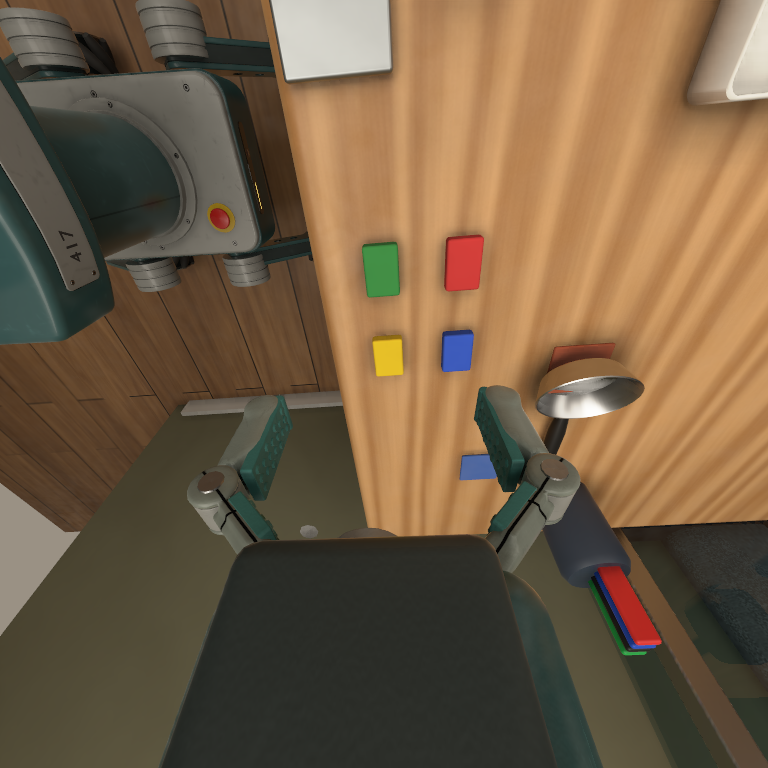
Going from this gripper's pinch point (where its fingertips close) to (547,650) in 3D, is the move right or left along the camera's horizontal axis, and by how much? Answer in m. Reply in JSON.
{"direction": "right", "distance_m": 0.024}

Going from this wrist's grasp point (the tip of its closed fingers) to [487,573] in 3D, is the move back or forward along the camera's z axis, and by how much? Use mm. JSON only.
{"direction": "back", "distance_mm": 86}

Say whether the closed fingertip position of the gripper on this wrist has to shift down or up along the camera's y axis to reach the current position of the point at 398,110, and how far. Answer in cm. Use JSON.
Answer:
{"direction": "up", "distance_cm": 22.1}

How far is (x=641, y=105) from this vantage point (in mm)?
248

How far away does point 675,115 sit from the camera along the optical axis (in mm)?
252

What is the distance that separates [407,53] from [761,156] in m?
0.307

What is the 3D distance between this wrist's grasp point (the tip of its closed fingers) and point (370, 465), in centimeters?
40.6

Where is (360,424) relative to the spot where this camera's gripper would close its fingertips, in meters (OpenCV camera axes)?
(-0.033, 0.049, 0.332)

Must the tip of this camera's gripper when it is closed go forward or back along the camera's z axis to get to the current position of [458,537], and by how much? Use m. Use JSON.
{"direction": "back", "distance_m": 0.082}

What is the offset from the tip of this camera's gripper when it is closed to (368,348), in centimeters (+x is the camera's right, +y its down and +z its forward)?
(-1.8, -5.0, 25.7)

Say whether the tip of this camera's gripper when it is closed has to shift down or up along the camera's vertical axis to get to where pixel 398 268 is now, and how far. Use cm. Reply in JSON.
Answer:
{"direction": "up", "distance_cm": 12.0}

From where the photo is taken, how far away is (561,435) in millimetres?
439

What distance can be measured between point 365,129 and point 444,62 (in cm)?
7.0

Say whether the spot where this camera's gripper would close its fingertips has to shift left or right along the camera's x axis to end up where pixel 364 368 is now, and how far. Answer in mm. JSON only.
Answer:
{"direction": "left", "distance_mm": 23}

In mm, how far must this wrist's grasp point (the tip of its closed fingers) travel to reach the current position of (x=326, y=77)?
258

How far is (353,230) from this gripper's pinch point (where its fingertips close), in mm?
237

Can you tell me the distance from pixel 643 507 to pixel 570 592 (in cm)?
30.8

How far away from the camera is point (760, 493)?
1.851ft

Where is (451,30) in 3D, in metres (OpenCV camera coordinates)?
(0.047, -0.247, 0.223)

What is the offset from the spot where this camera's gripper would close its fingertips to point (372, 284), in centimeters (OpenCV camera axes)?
(-1.1, -10.7, 19.7)
